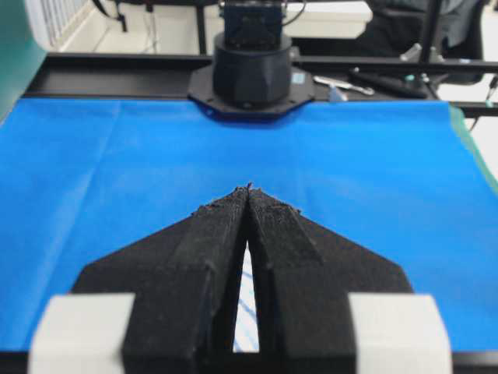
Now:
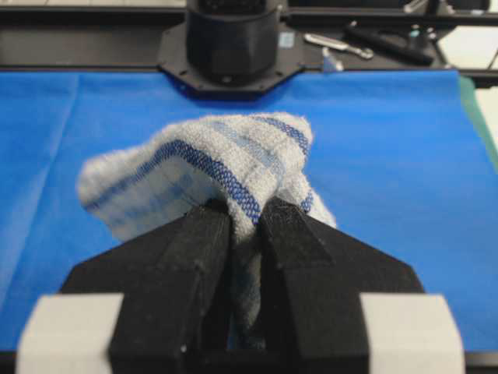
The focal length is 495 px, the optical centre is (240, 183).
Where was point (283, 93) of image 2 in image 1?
[295, 118]
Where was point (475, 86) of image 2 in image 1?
[464, 116]
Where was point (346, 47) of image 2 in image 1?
[350, 86]
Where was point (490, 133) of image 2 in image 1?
[477, 149]
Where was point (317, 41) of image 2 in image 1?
[325, 82]
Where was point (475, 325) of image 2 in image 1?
[464, 288]
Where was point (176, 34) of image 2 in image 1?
[204, 73]
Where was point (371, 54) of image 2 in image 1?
[372, 92]
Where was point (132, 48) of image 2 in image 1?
[165, 85]
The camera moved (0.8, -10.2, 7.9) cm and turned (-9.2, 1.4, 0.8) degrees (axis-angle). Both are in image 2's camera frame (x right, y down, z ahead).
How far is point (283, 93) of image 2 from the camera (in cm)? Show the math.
Same point in image 1: (295, 118)
Lens distortion: small
Corrected for the turn = (295, 118) rotated by (9.2, -1.4, -0.8) degrees = (283, 34)
Disparity in y = 34 - 93 = -59 px
Pixels from centre = 34 - 183 = -149 px
Depth = (focal length × move down - pixels from centre × move ahead) / disparity = (495 × (-10.2) - (-149) × 7.9) / (-59) = (-5049 - (-1177.1)) / (-59) = -3871.9 / (-59) = 65.6 cm
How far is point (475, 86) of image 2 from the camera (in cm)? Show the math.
Same point in image 1: (464, 116)
Lens distortion: small
Corrected for the turn = (464, 116) rotated by (9.2, -1.4, -0.8) degrees = (456, 31)
Disparity in y = 31 - 86 = -55 px
Pixels from centre = 31 - 183 = -152 px
Depth = (focal length × move down - pixels from centre × move ahead) / disparity = (495 × (-10.2) - (-152) × 7.9) / (-55) = (-5049 - (-1200.8)) / (-55) = -3848.2 / (-55) = 70.0 cm
